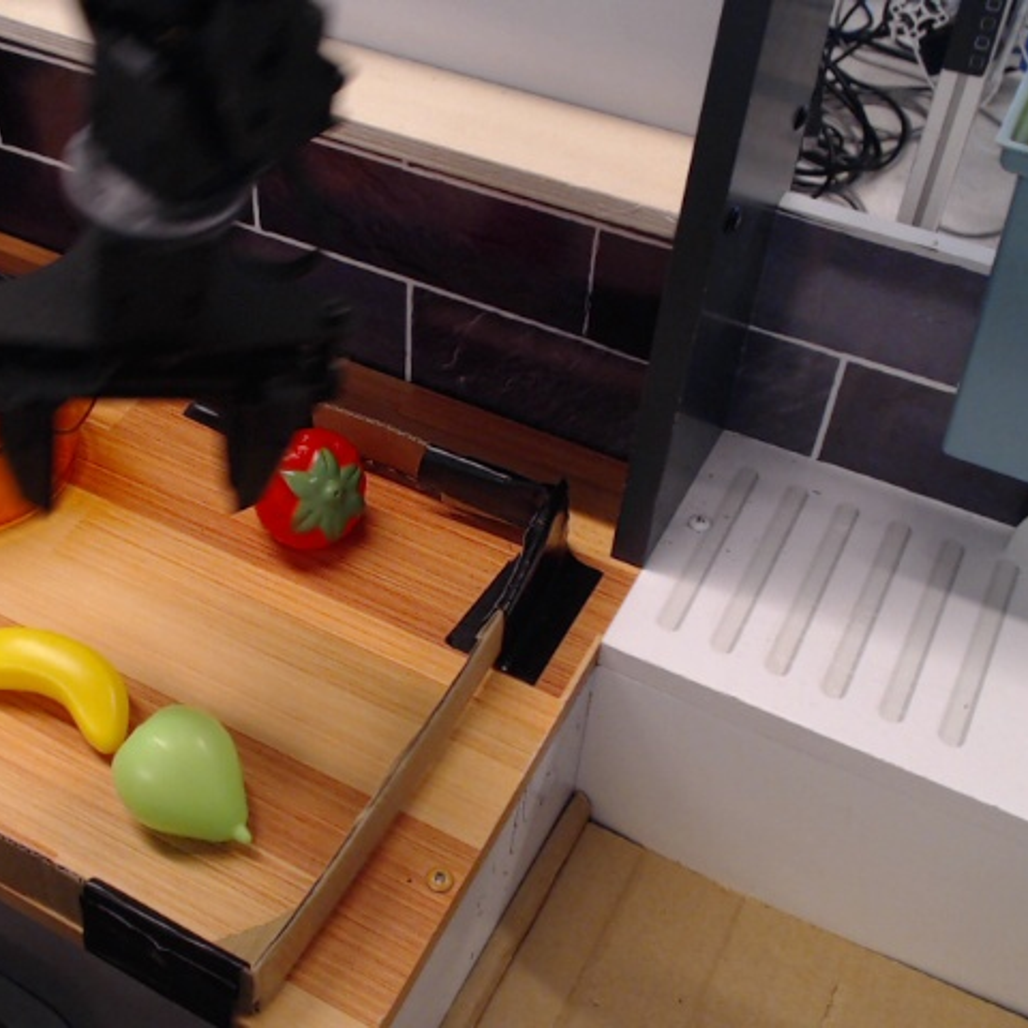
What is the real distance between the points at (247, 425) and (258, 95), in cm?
10.5
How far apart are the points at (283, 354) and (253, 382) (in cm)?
1.1
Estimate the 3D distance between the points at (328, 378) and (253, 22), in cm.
11.9
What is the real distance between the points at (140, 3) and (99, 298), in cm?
8.9
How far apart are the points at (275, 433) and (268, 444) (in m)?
0.005
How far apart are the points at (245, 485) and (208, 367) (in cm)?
4.1
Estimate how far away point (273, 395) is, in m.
0.334
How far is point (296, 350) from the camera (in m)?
0.337
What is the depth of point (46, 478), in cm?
34.5
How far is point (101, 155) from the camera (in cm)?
27.7
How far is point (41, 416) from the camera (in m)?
0.324
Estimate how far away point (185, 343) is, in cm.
31.6
